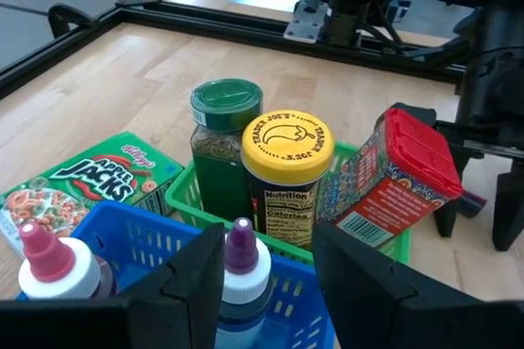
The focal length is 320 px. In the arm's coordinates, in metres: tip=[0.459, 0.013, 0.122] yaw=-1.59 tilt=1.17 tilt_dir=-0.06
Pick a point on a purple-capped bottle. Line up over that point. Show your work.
Purple-capped bottle: at (246, 295)
Spot straight below the gripper: (259, 261)
Error right in the picture ≈ -0.004 m
Error up in the picture ≈ -0.007 m
Picture right, in the arm's axes = (cos(yaw), sin(yaw)) = (cos(-1.59), sin(-1.59)) = (-0.019, -1.000)
Picture up, in the arm's axes = (-sin(yaw), cos(yaw)) = (1.000, -0.019)
Move = error right * picture right + error up * picture up = -0.004 * (-0.019, -1.000) + (-0.007) * (1.000, -0.019) = (-0.007, 0.004) m
Target = tip + move = (0.459, 0.013) + (-0.007, 0.004) = (0.452, 0.017) m
Distance to move = sqrt((-0.007)^2 + 0.004^2) = 0.008 m
Already lined up (within 0.02 m)? 0.008 < 0.02, so yes
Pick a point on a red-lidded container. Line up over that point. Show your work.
Red-lidded container: at (397, 180)
Spot straight below the gripper: (259, 261)
Error right in the picture ≈ 0.079 m
Error up in the picture ≈ 0.058 m
Picture right, in the arm's axes = (cos(yaw), sin(yaw)) = (cos(-1.59), sin(-1.59)) = (-0.019, -1.000)
Picture up, in the arm's axes = (-sin(yaw), cos(yaw)) = (1.000, -0.019)
Move = error right * picture right + error up * picture up = 0.079 * (-0.019, -1.000) + 0.058 * (1.000, -0.019) = (0.056, -0.080) m
Target = tip + move = (0.459, 0.013) + (0.056, -0.080) = (0.515, -0.067) m
Distance to move = sqrt(0.056^2 + (-0.080)^2) = 0.098 m
Already lined up (within 0.02 m)? 0.098 >= 0.02, so no
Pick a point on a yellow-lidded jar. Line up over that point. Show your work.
Yellow-lidded jar: at (287, 150)
Spot straight below the gripper: (259, 261)
Error right in the picture ≈ 0.015 m
Error up in the picture ≈ 0.057 m
Picture right, in the arm's axes = (cos(yaw), sin(yaw)) = (cos(-1.59), sin(-1.59)) = (-0.019, -1.000)
Picture up, in the arm's axes = (-sin(yaw), cos(yaw)) = (1.000, -0.019)
Move = error right * picture right + error up * picture up = 0.015 * (-0.019, -1.000) + 0.057 * (1.000, -0.019) = (0.057, -0.016) m
Target = tip + move = (0.459, 0.013) + (0.057, -0.016) = (0.516, -0.003) m
Distance to move = sqrt(0.057^2 + (-0.016)^2) = 0.059 m
Already lined up (within 0.02 m)? 0.059 >= 0.02, so no
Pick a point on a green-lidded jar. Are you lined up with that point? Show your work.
Green-lidded jar: at (227, 98)
Spot straight below the gripper: (259, 261)
Error right in the picture ≈ -0.016 m
Error up in the picture ≈ 0.104 m
Picture right, in the arm's axes = (cos(yaw), sin(yaw)) = (cos(-1.59), sin(-1.59)) = (-0.019, -1.000)
Picture up, in the arm's axes = (-sin(yaw), cos(yaw)) = (1.000, -0.019)
Move = error right * picture right + error up * picture up = -0.016 * (-0.019, -1.000) + 0.104 * (1.000, -0.019) = (0.104, 0.014) m
Target = tip + move = (0.459, 0.013) + (0.104, 0.014) = (0.563, 0.027) m
Distance to move = sqrt(0.104^2 + 0.014^2) = 0.105 m
Lined up (within 0.02 m)? 0.105 >= 0.02, so no
